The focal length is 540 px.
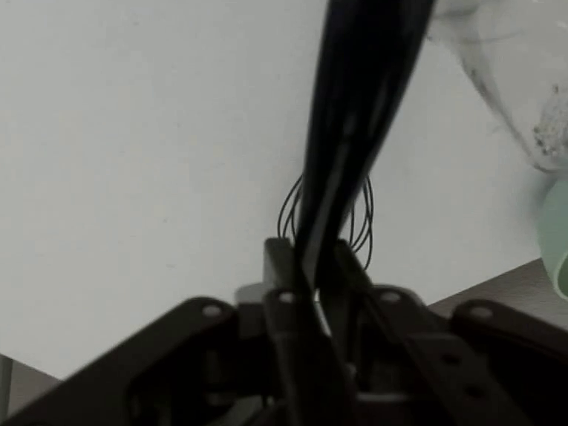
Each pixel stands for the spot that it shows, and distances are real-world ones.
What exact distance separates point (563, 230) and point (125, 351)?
0.39 meters

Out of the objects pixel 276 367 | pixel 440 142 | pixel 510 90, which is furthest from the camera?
pixel 440 142

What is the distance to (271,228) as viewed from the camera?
0.44 m

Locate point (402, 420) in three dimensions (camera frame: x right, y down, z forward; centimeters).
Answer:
(1.9, 3.5, 9.4)

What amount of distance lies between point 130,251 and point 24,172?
0.11 meters

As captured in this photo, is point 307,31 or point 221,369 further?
point 307,31

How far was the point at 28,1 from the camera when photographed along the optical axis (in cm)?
26.8

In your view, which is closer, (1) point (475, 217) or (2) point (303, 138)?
(2) point (303, 138)

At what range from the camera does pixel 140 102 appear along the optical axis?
0.33 metres

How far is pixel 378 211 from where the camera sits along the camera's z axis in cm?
45.5

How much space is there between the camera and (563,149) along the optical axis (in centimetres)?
21.6

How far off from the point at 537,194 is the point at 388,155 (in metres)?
0.15

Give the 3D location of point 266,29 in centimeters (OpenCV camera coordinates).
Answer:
(-1.1, -10.5, 31.2)

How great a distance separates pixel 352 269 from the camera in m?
0.15

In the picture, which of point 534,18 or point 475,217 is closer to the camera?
point 534,18

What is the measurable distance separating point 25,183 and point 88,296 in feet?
0.46

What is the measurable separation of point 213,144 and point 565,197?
26.5 centimetres

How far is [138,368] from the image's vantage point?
0.10m

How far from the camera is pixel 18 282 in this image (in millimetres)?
424

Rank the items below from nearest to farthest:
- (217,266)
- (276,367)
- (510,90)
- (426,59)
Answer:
(276,367), (510,90), (426,59), (217,266)

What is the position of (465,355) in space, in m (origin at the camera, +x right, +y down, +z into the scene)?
(0.032, 0.026, 0.104)

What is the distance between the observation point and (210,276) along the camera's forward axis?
475 millimetres

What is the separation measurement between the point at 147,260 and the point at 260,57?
0.665 feet
